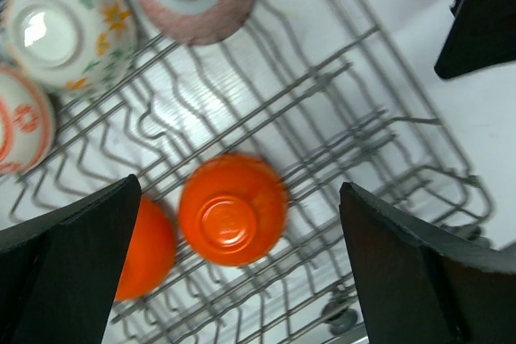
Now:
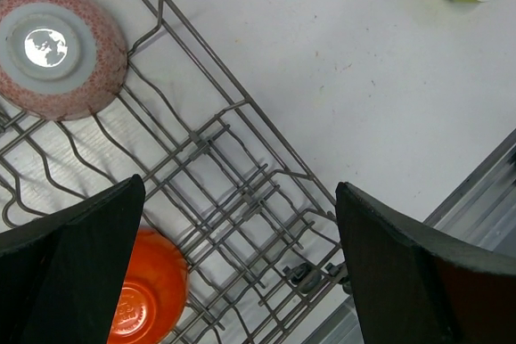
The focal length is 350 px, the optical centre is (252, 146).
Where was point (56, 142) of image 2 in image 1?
[186, 64]
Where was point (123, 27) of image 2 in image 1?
out of view
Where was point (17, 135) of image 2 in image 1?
[154, 54]
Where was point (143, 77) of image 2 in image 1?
[270, 8]
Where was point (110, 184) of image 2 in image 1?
[228, 109]
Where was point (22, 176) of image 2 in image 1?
[156, 93]
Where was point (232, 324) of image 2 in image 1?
[324, 266]
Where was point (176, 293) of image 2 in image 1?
[275, 222]
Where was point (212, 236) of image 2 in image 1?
[317, 176]
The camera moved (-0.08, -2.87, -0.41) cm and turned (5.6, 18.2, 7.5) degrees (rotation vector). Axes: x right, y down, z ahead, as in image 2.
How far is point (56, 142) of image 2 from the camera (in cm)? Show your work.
Same point in image 1: (186, 64)
Lens distortion: small
Corrected for the turn = (186, 64) rotated by (-5.6, -18.2, -7.5) degrees = (52, 110)
Parallax in y = 110 - 142 = -32 px
Pixels from centre = 110 - 146 = -36 px
Depth = (focal length * move down - pixels from centre * move ahead) / parallax = (350 * (-2.87) - (-36) * (-0.41)) / (-32) = (-1004.5 - 14.76) / (-32) = -1019.26 / (-32) = 31.9 cm
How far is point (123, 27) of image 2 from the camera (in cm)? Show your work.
Same point in image 1: out of view, so can't triangulate
Depth by eye ≈ 33.6 cm
